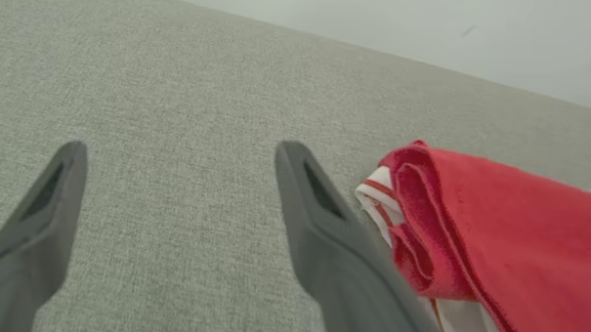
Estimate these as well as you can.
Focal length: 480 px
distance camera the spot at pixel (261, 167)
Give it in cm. 24.5 centimeters
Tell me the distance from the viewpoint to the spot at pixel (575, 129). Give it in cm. 43.4 centimeters
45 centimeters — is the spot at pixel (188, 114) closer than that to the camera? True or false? True
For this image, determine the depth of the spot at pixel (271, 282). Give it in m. 0.199 meters
